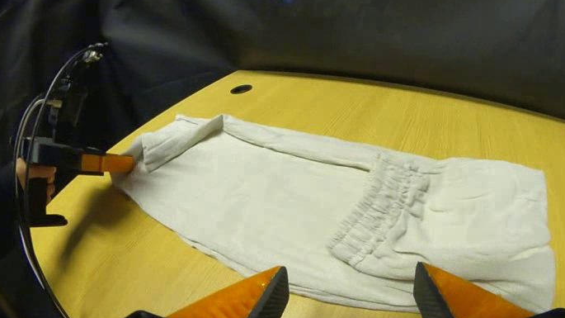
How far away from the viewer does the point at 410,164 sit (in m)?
0.274

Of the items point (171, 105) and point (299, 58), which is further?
point (171, 105)

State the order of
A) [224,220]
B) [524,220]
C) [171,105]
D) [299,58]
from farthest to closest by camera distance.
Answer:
[171,105], [299,58], [224,220], [524,220]

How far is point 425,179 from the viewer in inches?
10.08

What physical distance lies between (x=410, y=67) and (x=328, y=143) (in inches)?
11.83

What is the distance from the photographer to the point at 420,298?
112 mm

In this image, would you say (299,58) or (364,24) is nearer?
(364,24)

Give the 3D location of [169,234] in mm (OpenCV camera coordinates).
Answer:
(-155, 108, 315)

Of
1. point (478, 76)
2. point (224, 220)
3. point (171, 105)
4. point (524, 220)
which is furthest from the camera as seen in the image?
point (171, 105)

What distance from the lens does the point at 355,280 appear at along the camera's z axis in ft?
0.671

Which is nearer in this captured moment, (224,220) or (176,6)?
(224,220)

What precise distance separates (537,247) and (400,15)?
0.510 metres

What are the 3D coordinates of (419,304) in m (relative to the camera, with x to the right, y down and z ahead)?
(0.070, 0.093, 0.111)

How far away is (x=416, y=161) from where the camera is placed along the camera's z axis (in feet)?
0.964

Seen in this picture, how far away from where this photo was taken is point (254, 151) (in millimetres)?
427

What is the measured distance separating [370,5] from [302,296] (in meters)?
0.571

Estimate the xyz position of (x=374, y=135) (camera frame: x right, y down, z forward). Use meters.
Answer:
(0.153, -0.045, 0.425)

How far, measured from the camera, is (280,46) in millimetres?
633

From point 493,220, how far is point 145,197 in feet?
1.549

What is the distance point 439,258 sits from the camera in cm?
17.7

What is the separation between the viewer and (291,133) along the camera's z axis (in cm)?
44.8

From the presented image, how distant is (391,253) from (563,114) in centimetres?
58.5

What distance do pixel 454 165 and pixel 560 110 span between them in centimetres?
42.6
